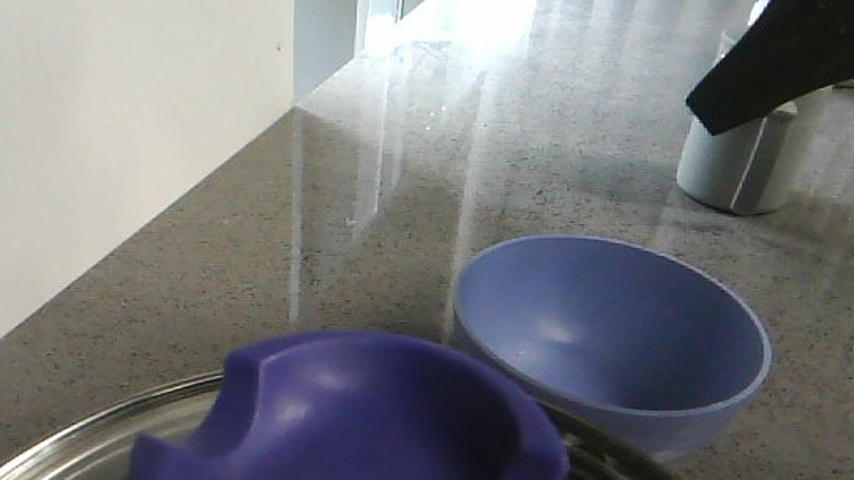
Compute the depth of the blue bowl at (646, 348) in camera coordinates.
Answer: 436 millimetres, roughly.
